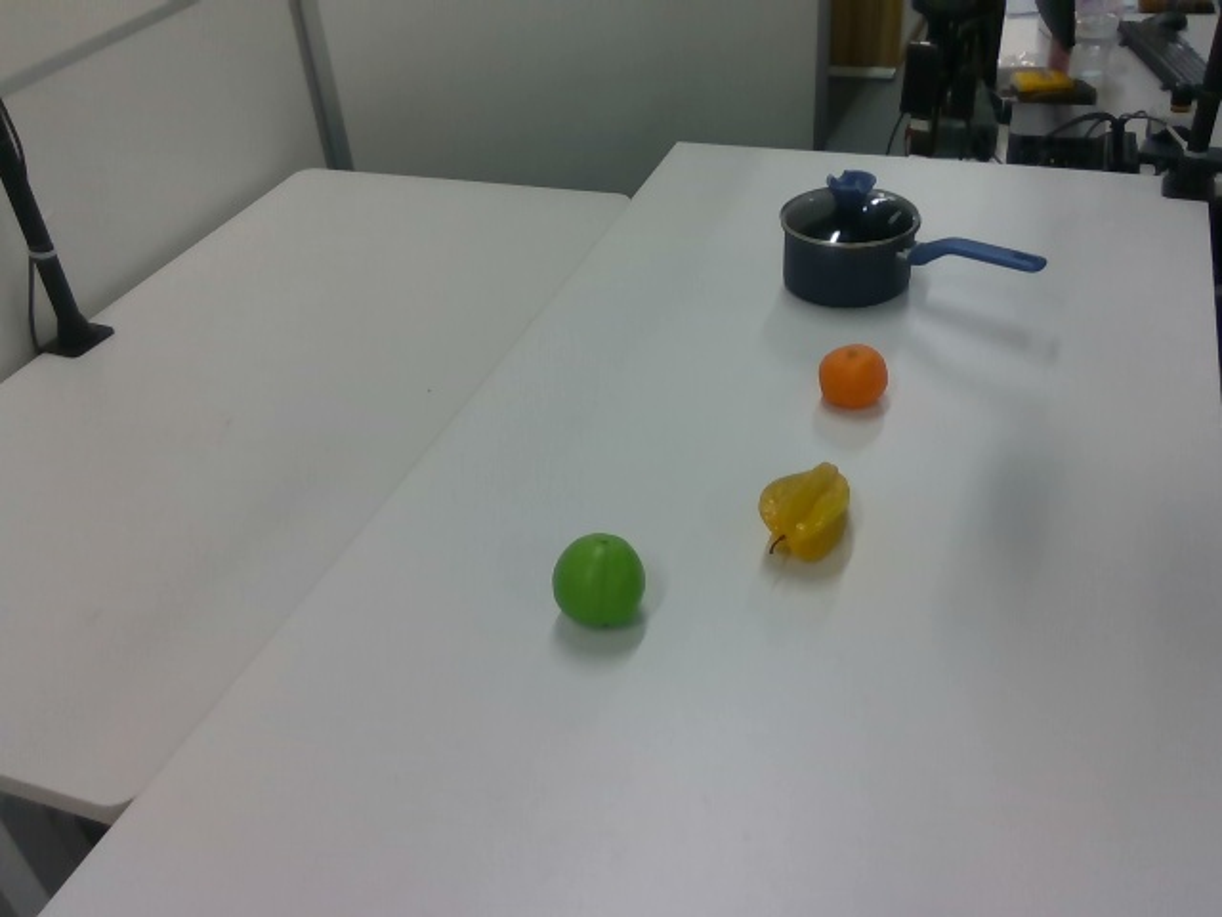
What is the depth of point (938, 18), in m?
0.97
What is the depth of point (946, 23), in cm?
96.9
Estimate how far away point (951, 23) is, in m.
0.97
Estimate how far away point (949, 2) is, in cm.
95.9
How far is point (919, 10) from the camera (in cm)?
98.2
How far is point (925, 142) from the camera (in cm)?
101.7
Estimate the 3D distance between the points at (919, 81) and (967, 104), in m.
0.13
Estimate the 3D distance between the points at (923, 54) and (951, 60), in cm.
4.5
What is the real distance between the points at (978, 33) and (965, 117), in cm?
9.7
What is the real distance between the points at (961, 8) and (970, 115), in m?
0.14
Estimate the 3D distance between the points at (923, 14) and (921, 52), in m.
0.04
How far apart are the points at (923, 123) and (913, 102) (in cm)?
2.2
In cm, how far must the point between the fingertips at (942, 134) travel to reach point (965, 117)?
4.3
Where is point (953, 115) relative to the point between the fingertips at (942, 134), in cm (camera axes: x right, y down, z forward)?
1.9, -2.6, 2.9
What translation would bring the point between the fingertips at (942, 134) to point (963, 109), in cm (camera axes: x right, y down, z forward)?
2.5, -2.9, 2.1
